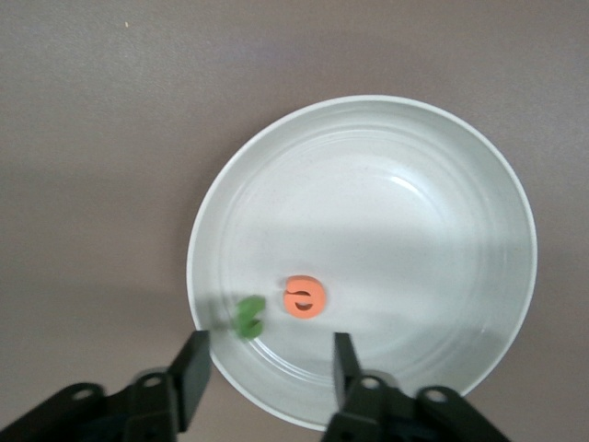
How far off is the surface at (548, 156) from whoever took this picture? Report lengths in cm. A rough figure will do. Estimated at 22 centimetres.
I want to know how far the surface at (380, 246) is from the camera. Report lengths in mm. It's 216 millimetres away.
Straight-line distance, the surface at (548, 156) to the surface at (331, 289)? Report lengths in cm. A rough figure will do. They're about 16 centimetres apart.
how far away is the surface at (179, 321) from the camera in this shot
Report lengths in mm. Around 224 millimetres.
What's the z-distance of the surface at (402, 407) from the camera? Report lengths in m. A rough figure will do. That's 0.11 metres.
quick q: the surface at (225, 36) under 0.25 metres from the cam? Yes.
